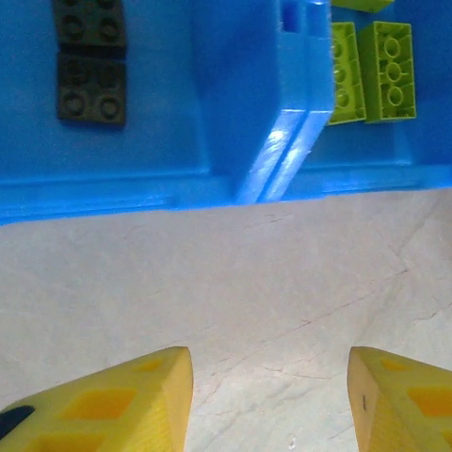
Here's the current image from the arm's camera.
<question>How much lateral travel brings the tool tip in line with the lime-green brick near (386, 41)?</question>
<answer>Approximately 81 mm to the right.</answer>
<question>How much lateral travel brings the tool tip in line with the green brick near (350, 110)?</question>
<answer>Approximately 58 mm to the right.</answer>
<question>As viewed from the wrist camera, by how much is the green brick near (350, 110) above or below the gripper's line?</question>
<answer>Should be 33 mm up.</answer>
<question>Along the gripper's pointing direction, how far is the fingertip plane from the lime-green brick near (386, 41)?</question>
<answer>About 209 mm.</answer>
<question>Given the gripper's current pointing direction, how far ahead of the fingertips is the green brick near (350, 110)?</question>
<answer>It's 197 mm.</answer>
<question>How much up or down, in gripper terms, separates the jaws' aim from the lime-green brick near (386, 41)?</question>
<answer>Roughly 76 mm up.</answer>
